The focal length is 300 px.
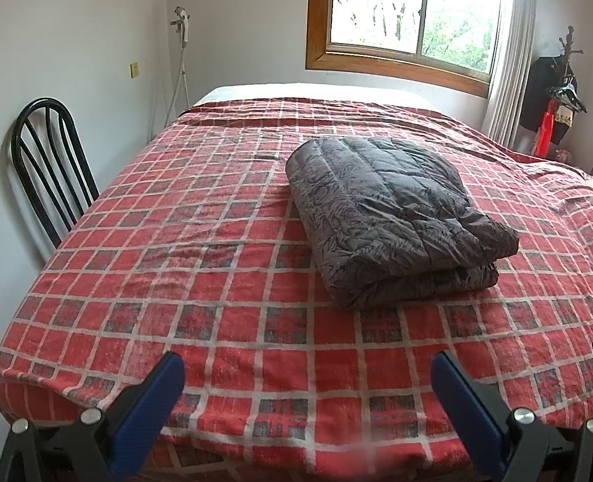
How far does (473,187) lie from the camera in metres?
0.57

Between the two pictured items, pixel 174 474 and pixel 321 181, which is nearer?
pixel 174 474

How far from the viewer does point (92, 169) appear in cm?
116.2

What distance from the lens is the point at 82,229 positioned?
1.441 feet

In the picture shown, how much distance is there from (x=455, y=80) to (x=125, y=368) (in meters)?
2.65

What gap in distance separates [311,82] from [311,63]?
151 mm

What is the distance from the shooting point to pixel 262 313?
1.008 ft

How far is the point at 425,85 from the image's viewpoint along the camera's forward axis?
1976mm

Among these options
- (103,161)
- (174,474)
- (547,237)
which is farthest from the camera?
(103,161)

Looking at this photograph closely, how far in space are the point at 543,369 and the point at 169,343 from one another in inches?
16.84

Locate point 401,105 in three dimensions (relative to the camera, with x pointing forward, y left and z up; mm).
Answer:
(1069, -411, 556)

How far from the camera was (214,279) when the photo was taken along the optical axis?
0.34 metres

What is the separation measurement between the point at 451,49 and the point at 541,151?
1.17 metres

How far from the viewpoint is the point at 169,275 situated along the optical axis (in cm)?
35.2

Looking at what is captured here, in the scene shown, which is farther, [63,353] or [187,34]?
[187,34]

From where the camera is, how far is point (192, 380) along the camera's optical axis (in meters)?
0.24

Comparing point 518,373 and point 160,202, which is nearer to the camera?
point 518,373

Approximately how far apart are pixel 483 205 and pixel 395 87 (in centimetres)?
190.8

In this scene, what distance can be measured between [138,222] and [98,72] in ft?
3.95

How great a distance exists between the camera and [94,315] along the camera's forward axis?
0.30m

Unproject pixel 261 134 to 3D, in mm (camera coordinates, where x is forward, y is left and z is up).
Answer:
(726, 89, 271)

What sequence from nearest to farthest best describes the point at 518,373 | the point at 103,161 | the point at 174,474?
1. the point at 174,474
2. the point at 518,373
3. the point at 103,161

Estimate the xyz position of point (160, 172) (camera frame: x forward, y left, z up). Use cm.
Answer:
(58.4, 29.0, 15.3)
